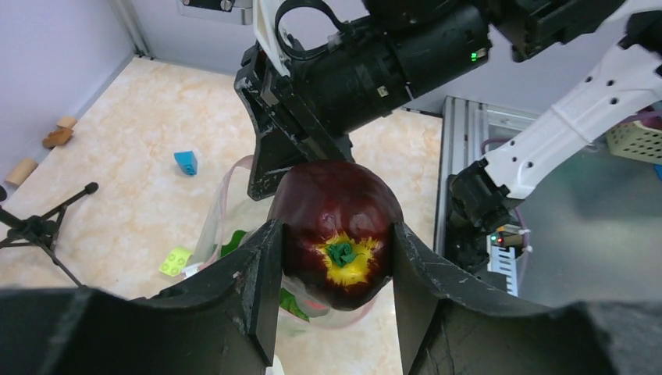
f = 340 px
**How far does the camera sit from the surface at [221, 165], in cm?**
roughly 61.8 cm

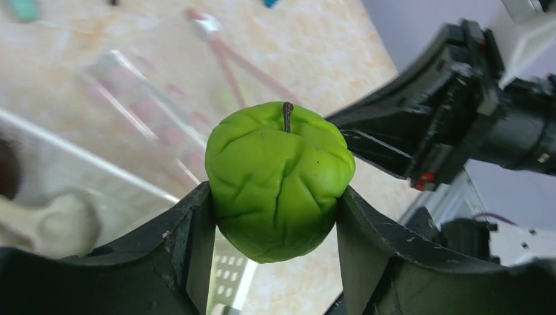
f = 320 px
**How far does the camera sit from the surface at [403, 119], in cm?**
roughly 21.6 cm

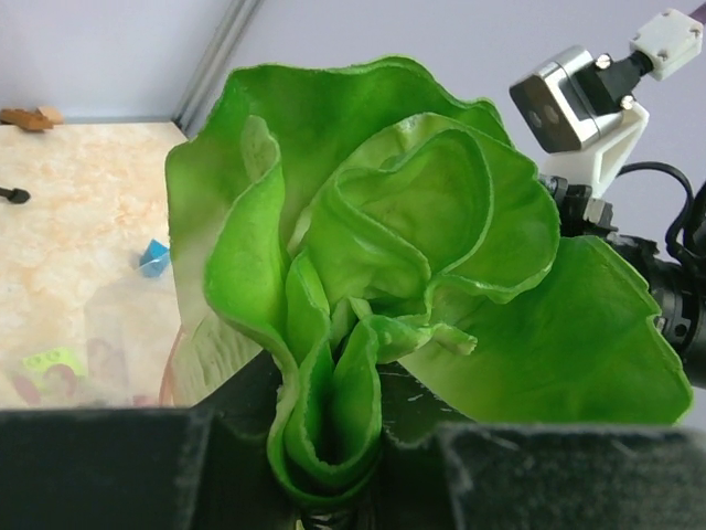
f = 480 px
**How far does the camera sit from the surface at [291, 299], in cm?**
roughly 9.5 cm

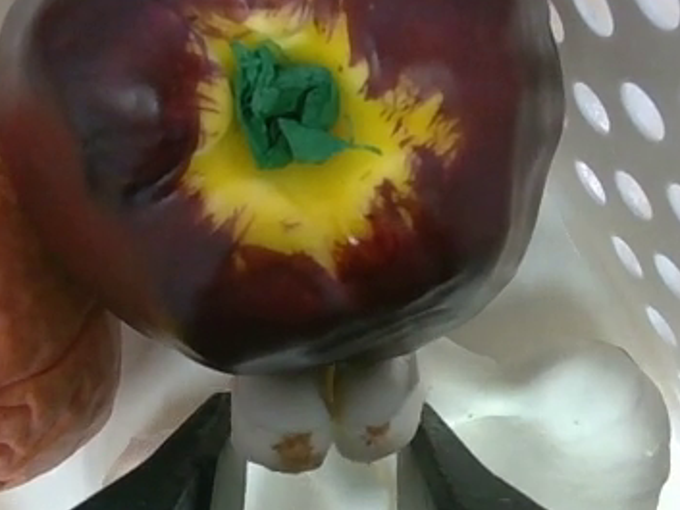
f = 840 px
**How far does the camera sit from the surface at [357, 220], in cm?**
roughly 7.3 cm

